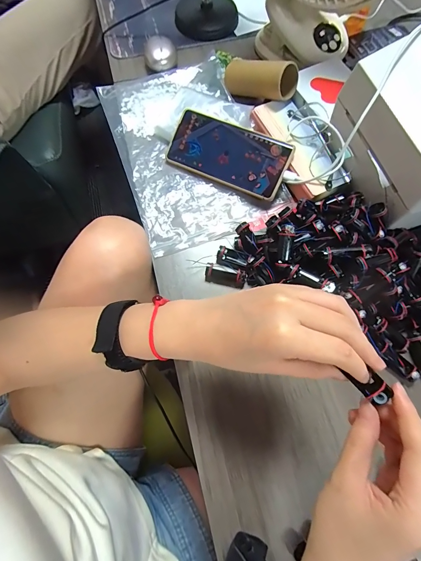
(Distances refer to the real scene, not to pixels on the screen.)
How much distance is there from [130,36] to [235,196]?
1.182 ft

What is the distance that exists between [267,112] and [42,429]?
509 mm

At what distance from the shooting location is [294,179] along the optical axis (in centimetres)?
37.8

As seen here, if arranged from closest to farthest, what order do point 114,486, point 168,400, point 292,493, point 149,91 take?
point 292,493
point 114,486
point 149,91
point 168,400

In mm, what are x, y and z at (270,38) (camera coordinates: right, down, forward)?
(95, -383, 474)

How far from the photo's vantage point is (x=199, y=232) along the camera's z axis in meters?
0.39

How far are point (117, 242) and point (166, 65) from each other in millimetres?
326

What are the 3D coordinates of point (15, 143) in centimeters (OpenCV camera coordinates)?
(-57.4, -40.3, 88.0)

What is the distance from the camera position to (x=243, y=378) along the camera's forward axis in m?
0.33

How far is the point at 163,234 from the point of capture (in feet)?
1.28

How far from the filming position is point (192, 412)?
0.33m

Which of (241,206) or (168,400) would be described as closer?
(241,206)

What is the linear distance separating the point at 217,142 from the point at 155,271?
19.2cm

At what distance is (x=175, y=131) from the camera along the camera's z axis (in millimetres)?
421

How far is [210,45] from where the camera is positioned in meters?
0.50

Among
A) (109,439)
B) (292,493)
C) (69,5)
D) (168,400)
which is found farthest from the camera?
(69,5)

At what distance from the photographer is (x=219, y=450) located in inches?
12.20

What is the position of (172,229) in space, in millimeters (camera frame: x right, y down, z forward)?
(-49, -66, 391)

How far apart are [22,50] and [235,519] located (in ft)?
3.81

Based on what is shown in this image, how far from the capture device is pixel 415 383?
1.093ft

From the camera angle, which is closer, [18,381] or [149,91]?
[18,381]

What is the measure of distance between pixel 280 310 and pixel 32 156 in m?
0.95

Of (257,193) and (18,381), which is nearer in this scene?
(18,381)
